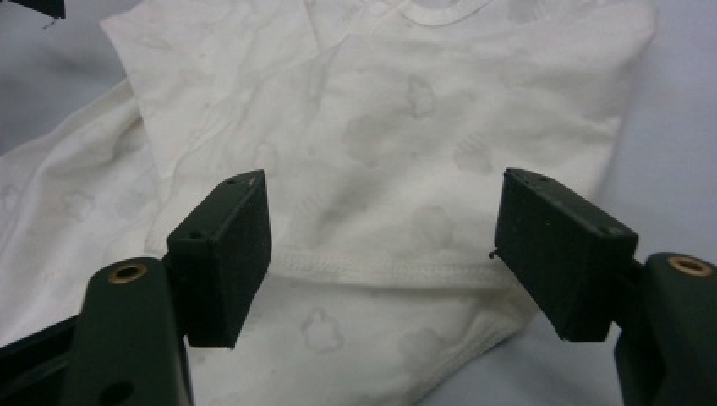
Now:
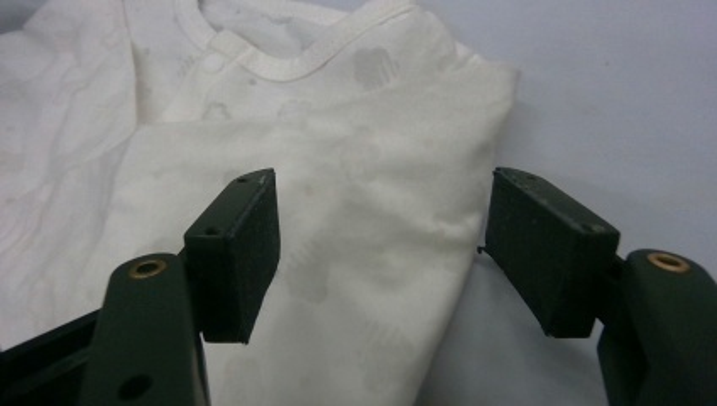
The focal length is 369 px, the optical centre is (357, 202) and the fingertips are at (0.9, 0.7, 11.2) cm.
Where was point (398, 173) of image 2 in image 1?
[554, 81]
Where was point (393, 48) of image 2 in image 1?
out of view
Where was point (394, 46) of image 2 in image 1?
out of view
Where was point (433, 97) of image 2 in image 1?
[585, 26]
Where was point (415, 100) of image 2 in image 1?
[566, 30]
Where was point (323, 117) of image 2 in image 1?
[486, 42]
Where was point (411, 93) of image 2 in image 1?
[563, 25]
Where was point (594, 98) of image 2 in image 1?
out of view
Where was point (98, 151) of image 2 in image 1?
[291, 64]
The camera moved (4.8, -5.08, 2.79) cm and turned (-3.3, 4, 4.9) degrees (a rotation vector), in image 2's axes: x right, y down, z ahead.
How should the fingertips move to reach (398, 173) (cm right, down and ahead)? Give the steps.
Match in image 1: (554, 81)
Lens distortion: small
With the camera's turn undone = (554, 81) rotated by (3.3, -4, -4.9) degrees = (514, 46)
Shift in y = 46 - 173 = -127 px
Pixels from centre = 46 - 202 = -156 px
Depth = (focal length * move down - pixels from centre * move ahead) / shift = (369 * (-5.08) - (-156) * 2.79) / (-127) = (-1874.52 - (-435.24)) / (-127) = -1439.28 / (-127) = 11.3 cm
Right of the camera = (x - centre x) * depth / focal length = (398 - 357) * 11.3 / 369 = 1.3 cm
Down from the camera = (y - centre y) * depth / focal length = (173 - 202) * 11.3 / 369 = -0.9 cm
From the fingertips = (right, down, depth) - fingertips = (1.3, -0.9, 11.3) - (0.9, 0.7, 11.2) = (0.4, -1.6, 0.1) cm
If I closed now, would that point be between the fingertips? maybe
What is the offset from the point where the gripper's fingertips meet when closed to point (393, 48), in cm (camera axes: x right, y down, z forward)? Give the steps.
Match in image 1: out of view, so can't triangulate
Depth by eye: about 12.4 cm
Right of the camera = (x - centre x) * depth / focal length = (393 - 357) * 12.4 / 369 = 1.2 cm
Down from the camera = (y - centre y) * depth / focal length = (48 - 202) * 12.4 / 369 = -5.2 cm
From the fingertips = (right, down, depth) - fingertips = (1.2, -5.2, 12.4) - (0.9, 0.7, 11.2) = (0.3, -5.9, 1.2) cm
If I closed now, would that point be between the fingertips? no
